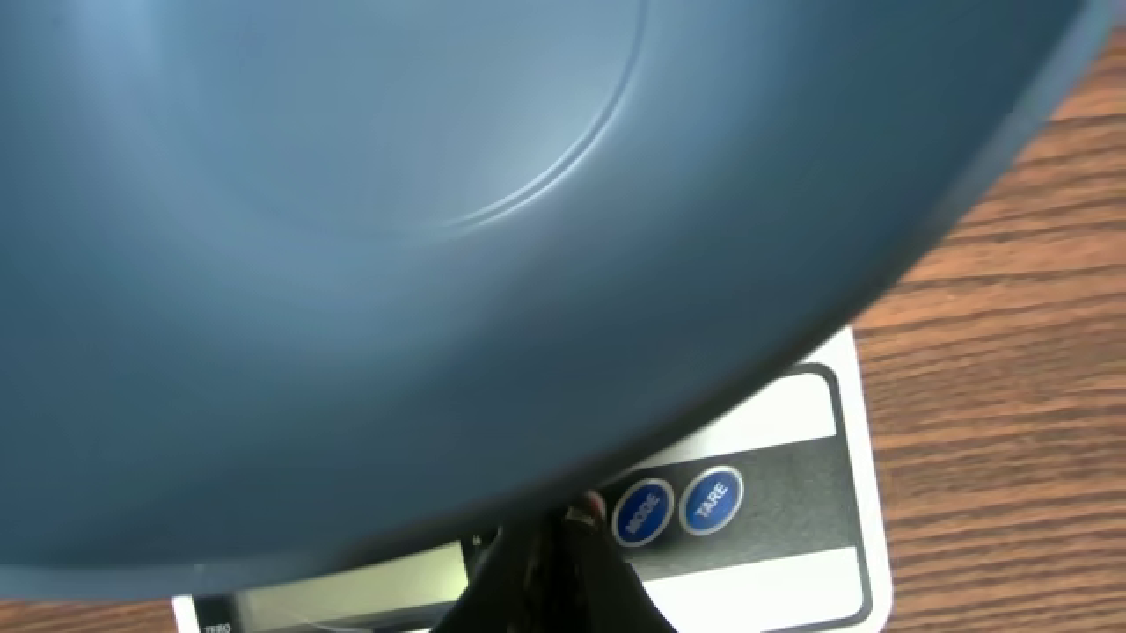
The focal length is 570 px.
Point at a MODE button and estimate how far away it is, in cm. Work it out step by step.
Location: (643, 512)
Edges: (624, 494), (660, 530)
Size in pixels = √((660 - 624)² + (530 - 494)²) = 51 px
Physical size ≈ 1.1 cm
Distance from the camera = focal length × physical size / size in pixels = 570 × 1.1 / 51 = 12.3 cm
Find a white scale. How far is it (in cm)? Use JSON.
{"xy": [827, 563], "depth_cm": 11.7}
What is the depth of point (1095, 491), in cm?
13.0
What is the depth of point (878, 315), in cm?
13.6
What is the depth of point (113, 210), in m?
0.097
